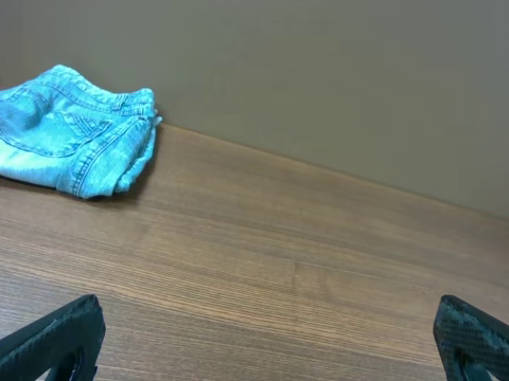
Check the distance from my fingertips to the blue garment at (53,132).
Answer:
43.4 cm
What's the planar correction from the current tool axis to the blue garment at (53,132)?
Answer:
left by 26.9 cm, then down by 4.8 cm
